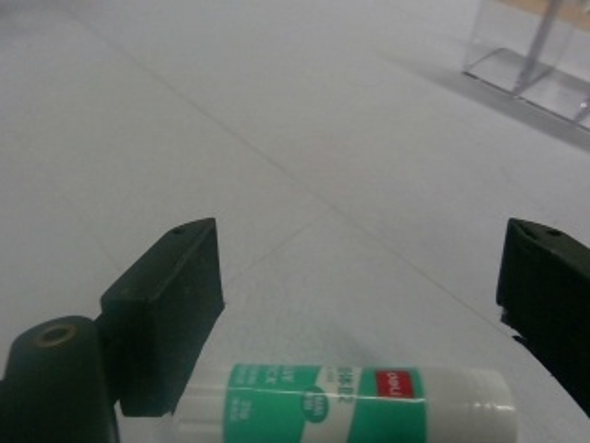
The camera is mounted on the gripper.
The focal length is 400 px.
Question: camera distance: the spot at (x=236, y=133) less than the spot at (x=45, y=303)?
Answer: no

Question: How far away does the spot at (x=83, y=120) sit from the point where this was shot? Answer in inches. Reply in plain English.
Answer: About 9.9 inches.

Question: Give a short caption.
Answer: Glue stick near a robot gripper

Question: Length of the straight line joining the glue stick seen at (x=349, y=405) and the spot at (x=83, y=120)? Answer in inches. Reply in plain English.
Answer: I get 9.1 inches.

Question: I'd like to know which is nearer the camera: the spot at (x=456, y=117) or the glue stick seen at (x=349, y=405). Reply in plain English.
Answer: The glue stick seen at (x=349, y=405) is closer.

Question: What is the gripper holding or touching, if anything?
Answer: Nothing clearly held

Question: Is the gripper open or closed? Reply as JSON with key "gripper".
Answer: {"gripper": "open"}

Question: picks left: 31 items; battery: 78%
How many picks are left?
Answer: 31 items

